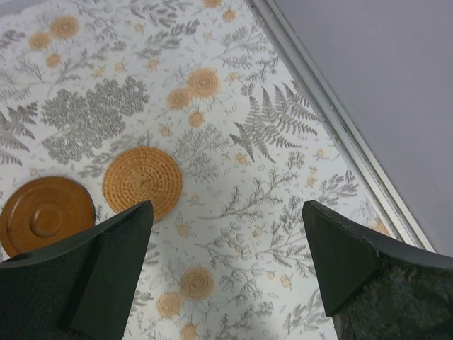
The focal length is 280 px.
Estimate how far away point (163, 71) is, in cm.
39.1
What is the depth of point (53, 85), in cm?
37.9
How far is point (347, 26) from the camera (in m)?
0.330
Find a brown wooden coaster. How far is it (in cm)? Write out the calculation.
Pixel: (144, 173)
Endpoints: (106, 175), (181, 188)
Size in pixels = √((181 - 106)² + (188 - 175)²) = 76 px
True size ≈ 9.8 cm
Depth = focal length · true size / size in pixels = 280 · 9.8 / 76 = 36.1 cm
